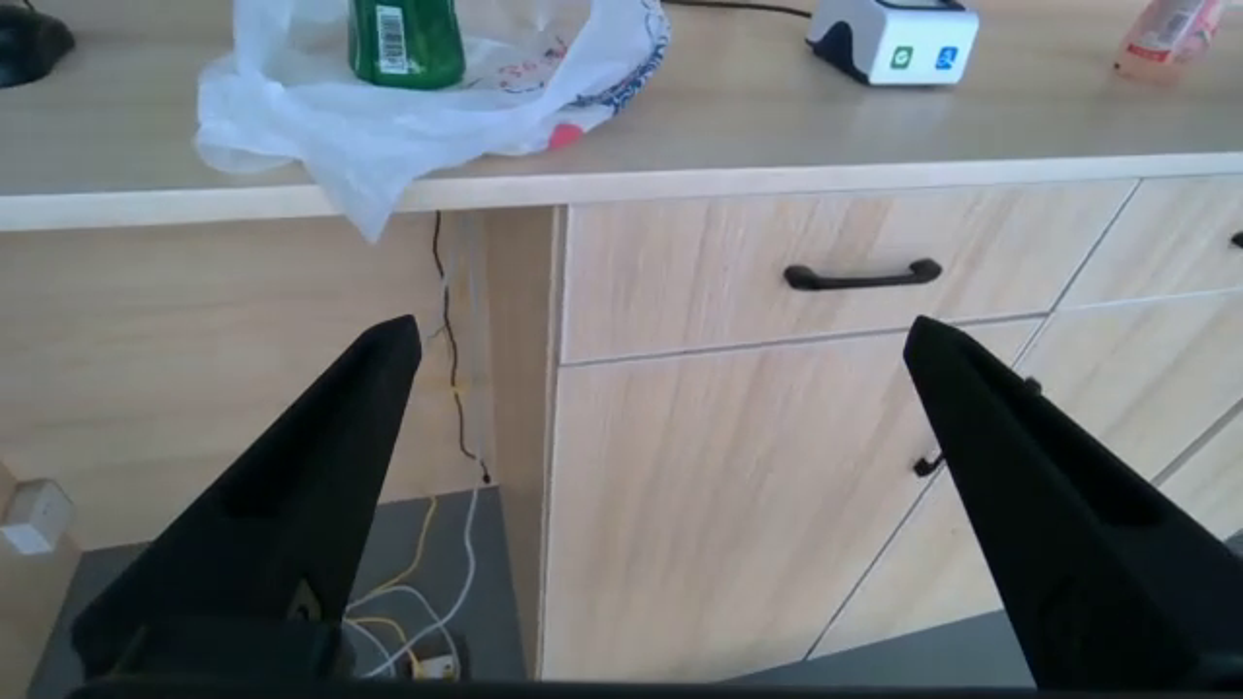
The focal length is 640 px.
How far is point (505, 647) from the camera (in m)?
1.039
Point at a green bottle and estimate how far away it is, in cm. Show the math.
Position in the image: (408, 55)
Endpoints: (350, 44), (461, 44)
Size in pixels = 461 - 350 = 111 px
Real size ≈ 6.2 cm
Distance = focal length * real size / size in pixels = 640 * 6.2 / 111 = 35.7 cm
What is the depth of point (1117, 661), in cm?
7.5
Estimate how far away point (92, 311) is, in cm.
79.2
